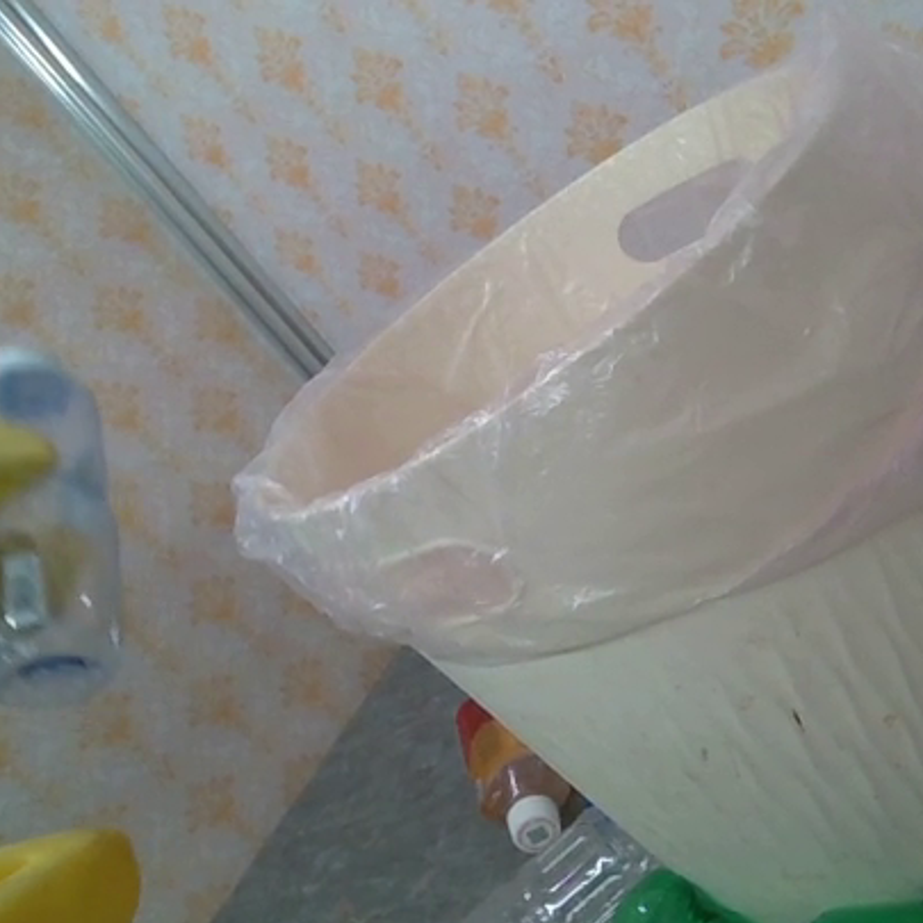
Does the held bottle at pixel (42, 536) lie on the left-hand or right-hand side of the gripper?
left
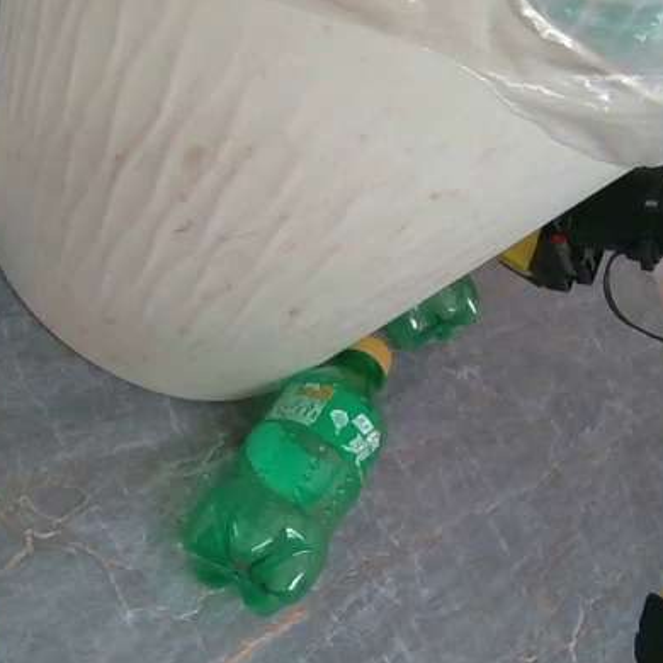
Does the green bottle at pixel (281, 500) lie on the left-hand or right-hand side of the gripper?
left
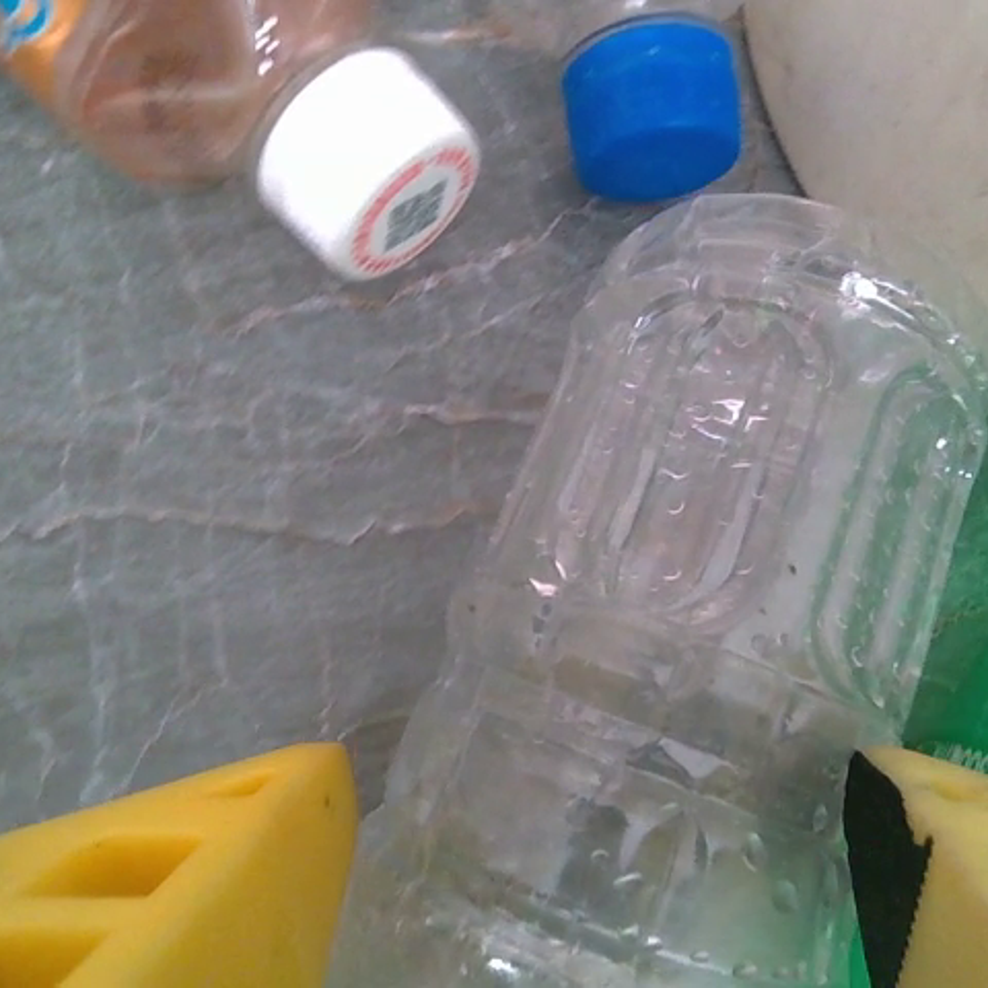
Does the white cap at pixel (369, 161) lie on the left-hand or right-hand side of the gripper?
left
